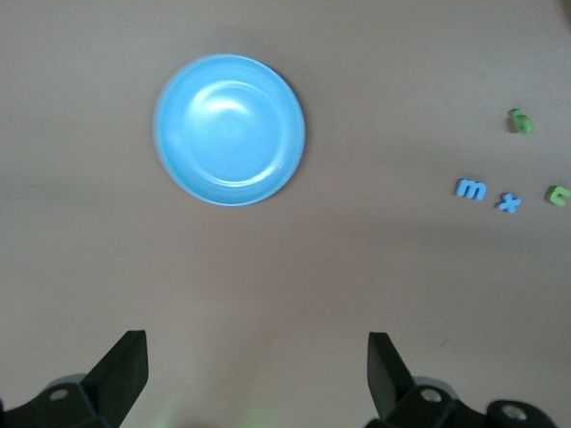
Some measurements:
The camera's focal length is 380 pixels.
measured depth of the spot at pixel (258, 142): 520 mm
estimated depth of the spot at pixel (66, 104): 520 mm
the spot at pixel (475, 117) depth value: 503 mm
point-to-point distance the spot at pixel (243, 33)–the spot at pixel (546, 4): 379 mm
the spot at pixel (243, 33) observed depth: 487 mm
range to the spot at pixel (442, 204): 536 mm
